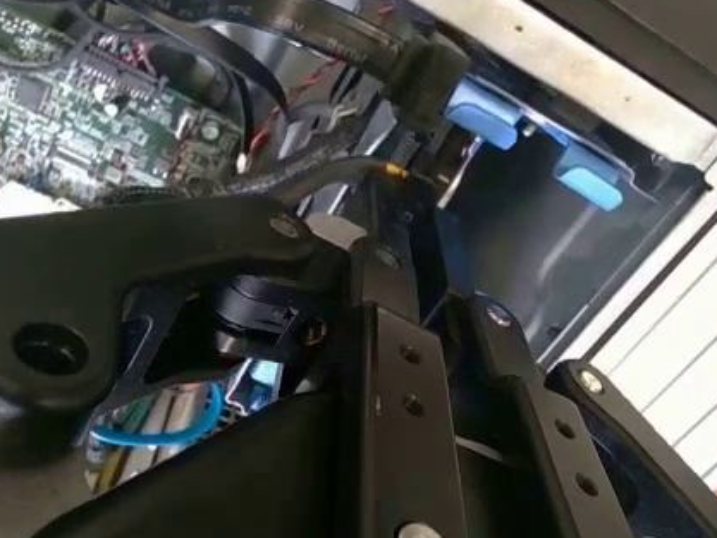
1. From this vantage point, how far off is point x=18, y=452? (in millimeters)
69 millimeters.
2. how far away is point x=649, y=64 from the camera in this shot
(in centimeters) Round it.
13 centimeters.
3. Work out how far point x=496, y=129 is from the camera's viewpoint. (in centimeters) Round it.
15 centimeters.
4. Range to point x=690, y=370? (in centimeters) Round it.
40 centimeters.
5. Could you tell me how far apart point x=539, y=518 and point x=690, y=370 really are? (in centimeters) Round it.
36 centimeters.
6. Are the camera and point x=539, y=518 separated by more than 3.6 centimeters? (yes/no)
Yes.
